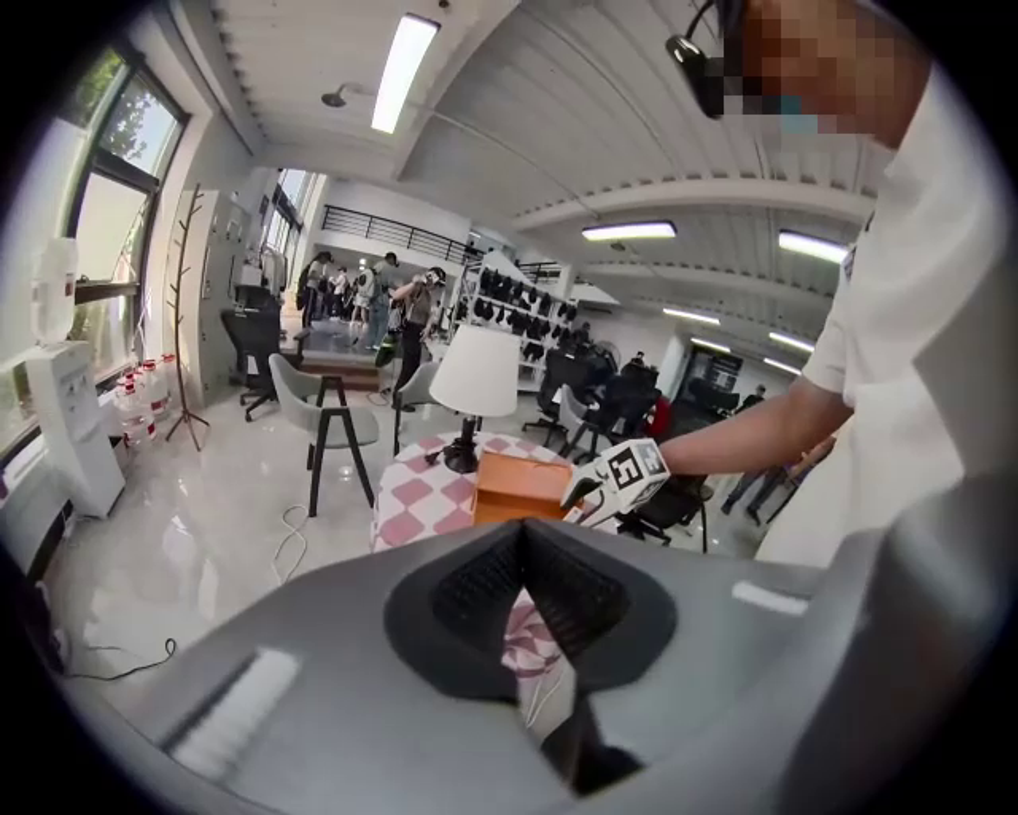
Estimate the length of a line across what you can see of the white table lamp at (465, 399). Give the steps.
Physical size ≈ 19.3 cm
Edges: (432, 397), (516, 402)
Size in pixels = sqrt((516 - 432)^2 + (402 - 397)^2) = 84 px
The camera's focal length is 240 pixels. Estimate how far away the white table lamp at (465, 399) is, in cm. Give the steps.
Distance = focal length * physical size / size in pixels = 240 * 19.3 / 84 = 55.1 cm
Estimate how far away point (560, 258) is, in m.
3.873
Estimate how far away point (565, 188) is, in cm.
217.7
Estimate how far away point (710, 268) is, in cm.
262.6
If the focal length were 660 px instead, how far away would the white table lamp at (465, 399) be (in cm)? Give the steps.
Distance = focal length * physical size / size in pixels = 660 * 19.3 / 84 = 151.6 cm
